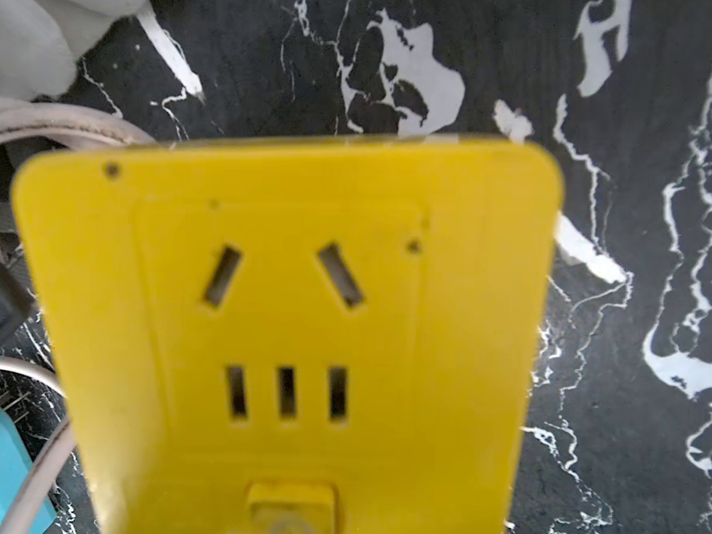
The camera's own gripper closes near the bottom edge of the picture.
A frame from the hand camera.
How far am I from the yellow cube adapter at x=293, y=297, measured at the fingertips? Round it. Something like 0.07 metres.
